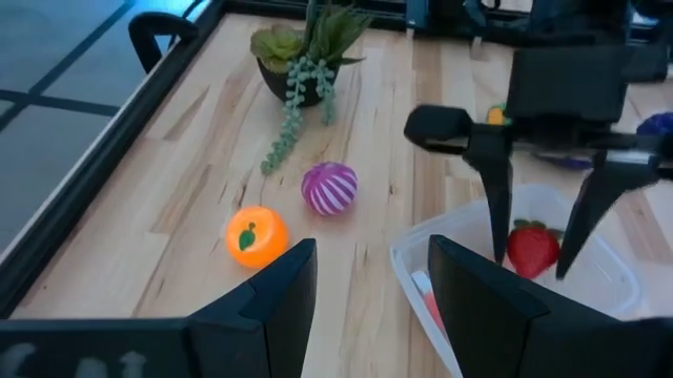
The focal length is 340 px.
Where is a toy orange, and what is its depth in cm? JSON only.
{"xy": [256, 231], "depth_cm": 28.2}
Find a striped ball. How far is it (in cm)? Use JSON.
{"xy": [330, 179], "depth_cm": 31.6}
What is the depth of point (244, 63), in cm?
49.3
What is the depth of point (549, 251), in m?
0.217
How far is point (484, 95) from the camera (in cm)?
46.7
